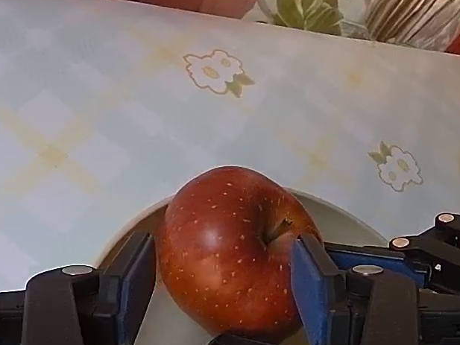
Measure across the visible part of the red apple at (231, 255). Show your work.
True size ≈ 6.1 cm
Edges: (211, 335), (254, 170)
Size in the image = √((254 - 211)² + (335 - 170)²) = 171 px
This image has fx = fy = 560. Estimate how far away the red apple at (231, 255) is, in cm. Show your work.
Depth = focal length × true size / size in the image = 560 × 6.1 / 171 = 20.0 cm
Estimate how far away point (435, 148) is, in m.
0.398
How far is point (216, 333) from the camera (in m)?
0.187
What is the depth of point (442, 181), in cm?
37.6
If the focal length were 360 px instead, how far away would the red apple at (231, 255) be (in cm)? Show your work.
Depth = focal length × true size / size in the image = 360 × 6.1 / 171 = 12.8 cm
